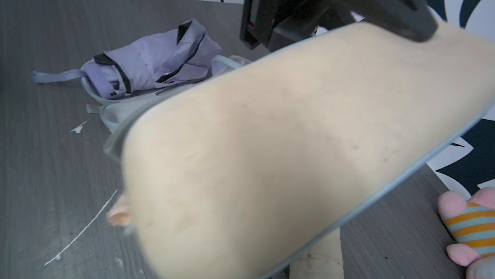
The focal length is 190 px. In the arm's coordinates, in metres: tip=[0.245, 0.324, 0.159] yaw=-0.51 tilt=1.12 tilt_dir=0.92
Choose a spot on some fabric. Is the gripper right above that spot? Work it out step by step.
Fabric: pixel (316, 272)
Where the gripper would land: (221, 275)
Offset right in the picture ≈ 0.093 m
Offset up in the picture ≈ 0.003 m
Picture right, in the arm's axes = (cos(yaw), sin(yaw)) = (cos(-0.51), sin(-0.51)) = (0.873, -0.488)
Picture up, in the arm's axes = (-sin(yaw), cos(yaw)) = (0.488, 0.873)
Move = offset right · picture right + offset up · picture up = 0.093 · (0.873, -0.488) + 0.003 · (0.488, 0.873) = (0.083, -0.043) m
New position = tip + move = (0.245, 0.324) + (0.083, -0.043) = (0.328, 0.281) m
Length of the move = √(0.083² + (-0.043)²) = 0.093 m
Lined up (within 0.02 m)? 0.093 ≥ 0.02, so no
